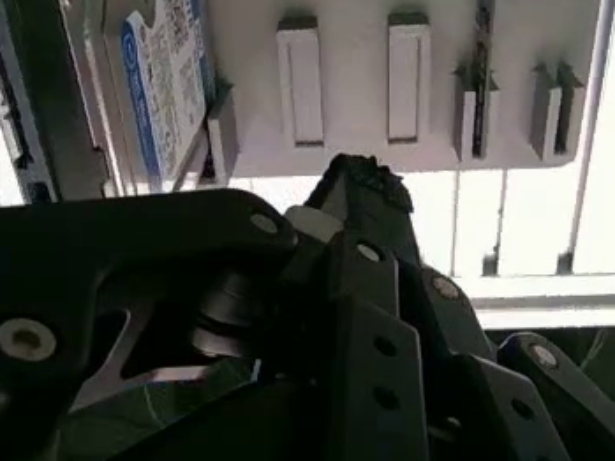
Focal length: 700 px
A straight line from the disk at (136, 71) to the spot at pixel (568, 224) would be 0.245 m long.
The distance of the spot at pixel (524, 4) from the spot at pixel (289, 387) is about 0.255 m.
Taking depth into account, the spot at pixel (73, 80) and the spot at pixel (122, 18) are 0.036 m apart.
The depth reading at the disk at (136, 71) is 0.205 m.
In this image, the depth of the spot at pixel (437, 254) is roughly 0.373 m.
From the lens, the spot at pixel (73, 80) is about 0.166 m away.
